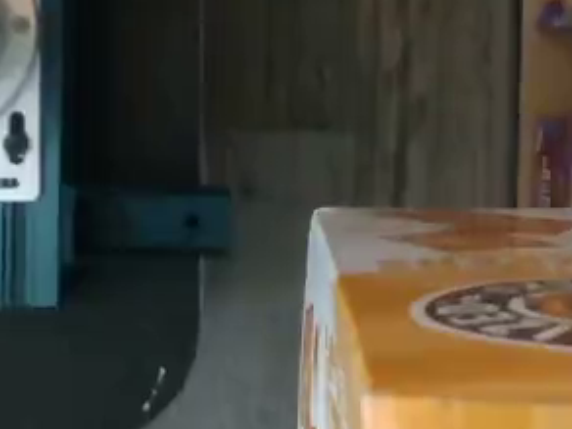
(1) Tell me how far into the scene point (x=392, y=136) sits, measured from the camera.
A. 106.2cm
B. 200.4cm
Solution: A.
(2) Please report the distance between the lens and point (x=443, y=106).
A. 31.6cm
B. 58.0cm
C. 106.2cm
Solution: C.
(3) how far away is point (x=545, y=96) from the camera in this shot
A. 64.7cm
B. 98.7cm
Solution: B.
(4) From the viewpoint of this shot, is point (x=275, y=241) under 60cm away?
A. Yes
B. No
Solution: B.
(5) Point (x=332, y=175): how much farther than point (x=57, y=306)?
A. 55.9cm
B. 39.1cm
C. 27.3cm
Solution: B.
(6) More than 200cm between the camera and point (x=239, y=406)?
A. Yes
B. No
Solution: B.
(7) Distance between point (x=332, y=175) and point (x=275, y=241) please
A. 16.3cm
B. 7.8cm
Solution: B.
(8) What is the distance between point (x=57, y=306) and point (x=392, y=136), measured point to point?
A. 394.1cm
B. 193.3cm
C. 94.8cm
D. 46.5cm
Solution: D.
